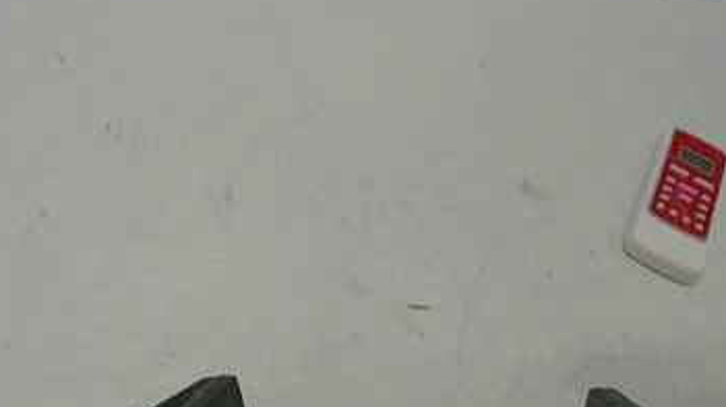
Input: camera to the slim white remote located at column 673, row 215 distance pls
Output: 52.4 centimeters.
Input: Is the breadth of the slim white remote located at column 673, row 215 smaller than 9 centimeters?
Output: Yes.
